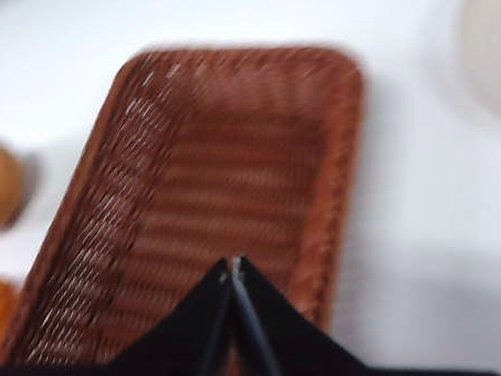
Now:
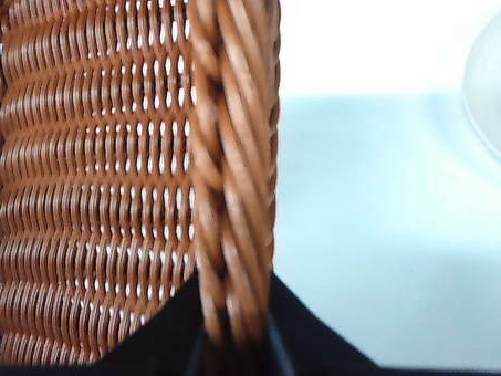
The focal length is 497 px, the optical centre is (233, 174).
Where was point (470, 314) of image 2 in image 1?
[471, 263]
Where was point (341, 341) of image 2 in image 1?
on the gripper
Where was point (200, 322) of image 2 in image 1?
on the gripper
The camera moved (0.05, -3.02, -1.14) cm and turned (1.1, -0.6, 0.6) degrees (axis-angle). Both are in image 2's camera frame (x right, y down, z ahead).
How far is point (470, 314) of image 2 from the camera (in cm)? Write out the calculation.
In image 1: (471, 263)
Lens distortion: small
Without the rotation = (471, 263) rotated by (-1.1, 0.6, -0.6) degrees = (479, 271)
Shift in y = 271 - 314 = -43 px
Pixels from centre = 271 - 174 = 97 px
Depth = (focal length · move down - pixels from centre · move ahead) / shift = (497 · (-3.02) - 97 · (-1.14)) / (-43) = (-1500.94 - (-110.58)) / (-43) = -1390.36 / (-43) = 32.3 cm
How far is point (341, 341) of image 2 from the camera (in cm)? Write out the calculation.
In image 1: it moves with the camera, so can't triangulate
Depth ≈ 9.0 cm
